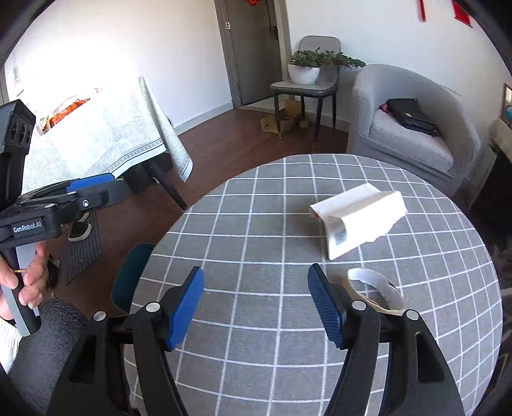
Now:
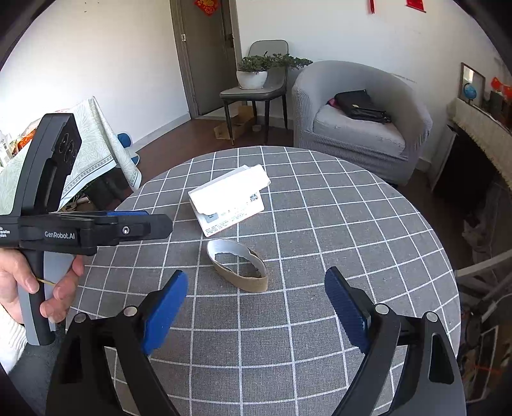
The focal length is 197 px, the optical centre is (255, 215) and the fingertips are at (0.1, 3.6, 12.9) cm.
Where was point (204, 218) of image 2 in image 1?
[334, 238]
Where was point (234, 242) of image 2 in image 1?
[372, 271]
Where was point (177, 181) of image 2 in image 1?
[271, 185]
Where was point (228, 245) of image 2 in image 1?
[366, 274]
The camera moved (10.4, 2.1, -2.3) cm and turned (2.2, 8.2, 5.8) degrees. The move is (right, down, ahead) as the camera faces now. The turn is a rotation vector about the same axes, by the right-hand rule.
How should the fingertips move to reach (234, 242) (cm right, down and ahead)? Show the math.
In image 1: (372, 271)
Lens distortion: too large to triangulate
Estimated depth ≈ 18.0 cm
Right of the camera = (x - centre x) * depth / focal length = (234 - 255) * 18.0 / 197 = -1.9 cm
Down from the camera = (y - centre y) * depth / focal length = (242 - 215) * 18.0 / 197 = 2.5 cm
From the fingertips = (right, down, depth) - fingertips = (-1.9, 2.5, 18.0) - (0.1, 3.6, 12.9) = (-2.0, -1.1, 5.1) cm
Would closing now pinch that exact spot? no
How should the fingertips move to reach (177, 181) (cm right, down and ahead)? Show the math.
In image 1: (271, 185)
Lens distortion: too large to triangulate
Estimated depth ≈ 28.8 cm
Right of the camera ≈ -12.2 cm
Down from the camera ≈ -5.3 cm
From the fingertips = (right, down, depth) - fingertips = (-12.2, -5.3, 28.8) - (0.1, 3.6, 12.9) = (-12.3, -8.9, 15.9) cm
Would closing now pinch that exact spot? no
